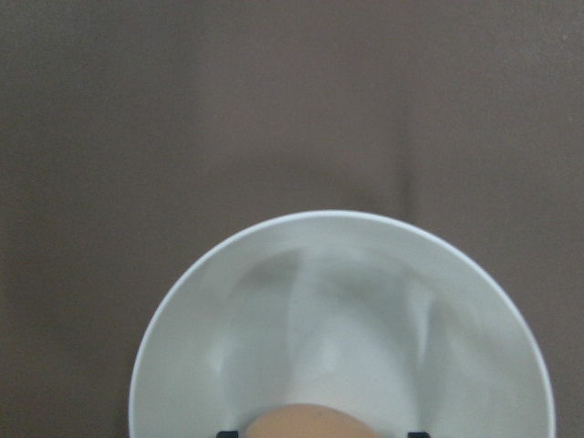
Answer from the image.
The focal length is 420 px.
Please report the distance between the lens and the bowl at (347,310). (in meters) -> 0.165 m.
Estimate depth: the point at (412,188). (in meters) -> 0.167 m.
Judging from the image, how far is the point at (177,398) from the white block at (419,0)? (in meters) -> The camera can't see the white block from here.
